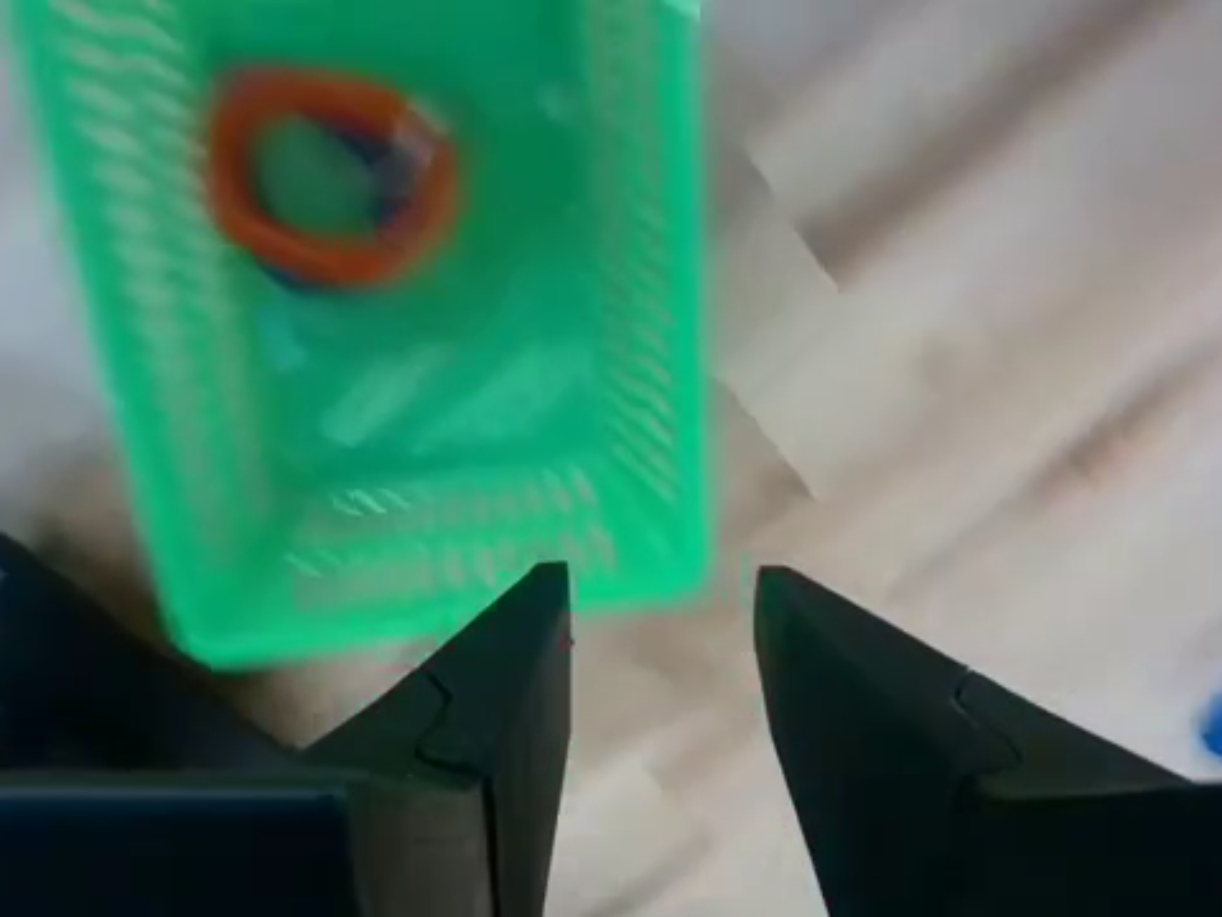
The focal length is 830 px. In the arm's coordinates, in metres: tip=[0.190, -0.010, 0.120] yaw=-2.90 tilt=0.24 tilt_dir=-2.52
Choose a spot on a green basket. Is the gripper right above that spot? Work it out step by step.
Green basket: pixel (400, 332)
Spot straight below the gripper: (527, 424)
Gap right in the image ≈ -0.031 m
Gap up in the image ≈ 0.025 m
Image right, in the arm's axes = (cos(yaw), sin(yaw)) = (cos(-2.90), sin(-2.90)) = (-0.971, -0.239)
Image up, in the arm's axes = (-sin(yaw), cos(yaw)) = (0.239, -0.971)
Move = gap right × image right + gap up × image up = -0.031 × (-0.971, -0.239) + 0.025 × (0.239, -0.971) = (0.036, -0.017) m
Goal = tip + move = (0.190, -0.010) + (0.036, -0.017) = (0.226, -0.027) m
Distance to move = √(0.036² + (-0.017)²) = 0.040 m
Lined up (within 0.02 m)? 0.040 ≥ 0.02, so no
